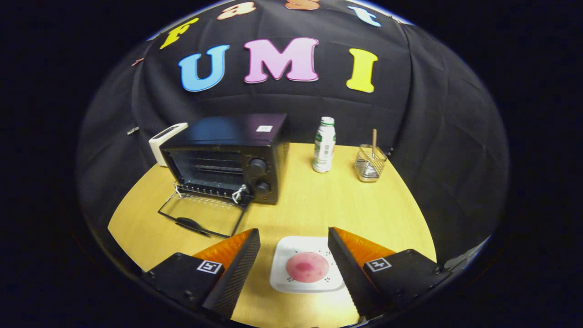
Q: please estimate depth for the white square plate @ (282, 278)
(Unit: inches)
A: 8.2 inches
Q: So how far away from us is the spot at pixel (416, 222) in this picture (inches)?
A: 11.8 inches
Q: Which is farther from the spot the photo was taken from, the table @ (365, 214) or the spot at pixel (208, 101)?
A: The spot at pixel (208, 101)
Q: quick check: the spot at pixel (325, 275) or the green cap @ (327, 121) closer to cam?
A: The spot at pixel (325, 275)
